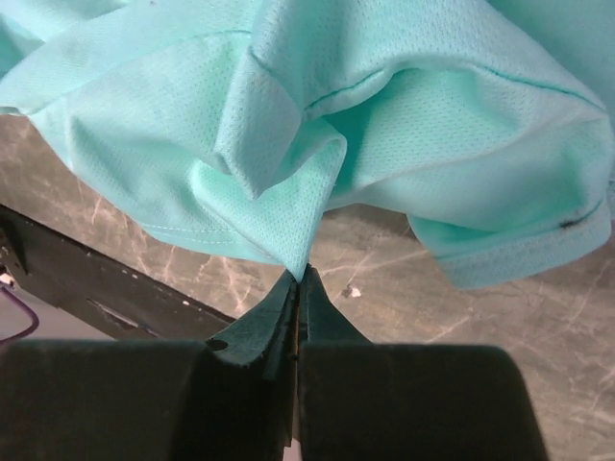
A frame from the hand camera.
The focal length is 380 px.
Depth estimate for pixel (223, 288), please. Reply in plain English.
Seen from the camera, pixel (223, 288) lies at a depth of 254 millimetres.
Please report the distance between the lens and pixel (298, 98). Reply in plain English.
Along the camera's viewing axis, pixel (298, 98) is 93 millimetres out.
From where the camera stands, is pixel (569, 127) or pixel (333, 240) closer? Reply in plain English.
Comparing pixel (569, 127) and pixel (333, 240), the smaller distance from the camera belongs to pixel (569, 127).
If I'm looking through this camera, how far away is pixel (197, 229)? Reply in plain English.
Pixel (197, 229) is at a depth of 156 millimetres.
